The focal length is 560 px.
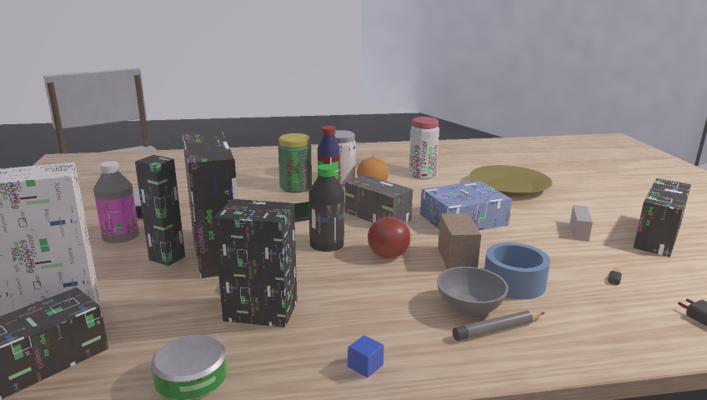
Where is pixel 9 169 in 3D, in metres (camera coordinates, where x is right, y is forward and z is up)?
(-0.442, 0.717, 0.039)

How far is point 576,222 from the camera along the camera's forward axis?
102.6cm

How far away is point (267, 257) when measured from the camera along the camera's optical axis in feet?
2.396

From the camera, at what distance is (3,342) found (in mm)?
625

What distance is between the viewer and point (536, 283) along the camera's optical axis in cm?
83.6

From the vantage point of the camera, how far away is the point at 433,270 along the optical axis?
92.1cm

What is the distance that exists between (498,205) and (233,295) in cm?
54.8

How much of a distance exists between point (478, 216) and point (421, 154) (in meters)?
0.292

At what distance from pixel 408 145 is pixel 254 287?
36.50 inches

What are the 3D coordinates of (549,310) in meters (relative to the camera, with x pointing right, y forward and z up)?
(0.286, 0.816, -0.162)

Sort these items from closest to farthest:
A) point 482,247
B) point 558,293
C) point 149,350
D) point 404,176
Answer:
point 149,350 → point 558,293 → point 482,247 → point 404,176

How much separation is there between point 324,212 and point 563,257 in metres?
0.422

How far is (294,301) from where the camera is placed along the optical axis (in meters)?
0.812

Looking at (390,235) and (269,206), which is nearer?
(269,206)

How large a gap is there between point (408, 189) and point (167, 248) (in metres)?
0.453

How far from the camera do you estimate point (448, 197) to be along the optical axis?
1.073 meters

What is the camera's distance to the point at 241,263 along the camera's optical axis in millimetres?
739

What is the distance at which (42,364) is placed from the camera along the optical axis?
65.9 cm

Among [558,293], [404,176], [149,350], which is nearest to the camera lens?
[149,350]

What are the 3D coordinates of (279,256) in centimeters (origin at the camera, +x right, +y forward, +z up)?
(-9.6, 72.6, -7.3)

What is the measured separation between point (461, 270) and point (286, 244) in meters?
0.281

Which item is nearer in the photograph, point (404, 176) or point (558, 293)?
point (558, 293)
